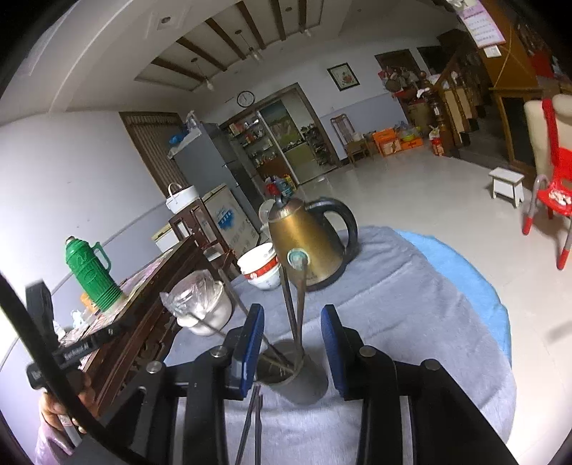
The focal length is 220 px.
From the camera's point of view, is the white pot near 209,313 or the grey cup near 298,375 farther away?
The white pot.
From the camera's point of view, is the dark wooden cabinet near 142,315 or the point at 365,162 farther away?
The point at 365,162.
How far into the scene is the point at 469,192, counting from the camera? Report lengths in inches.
Roughly 56.1 in.
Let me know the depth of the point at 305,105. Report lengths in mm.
Roughly 3775 mm.
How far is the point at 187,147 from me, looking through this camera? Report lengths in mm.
Roughly 2564 mm.
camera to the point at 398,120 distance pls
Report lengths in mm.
Roughly 3660 mm.
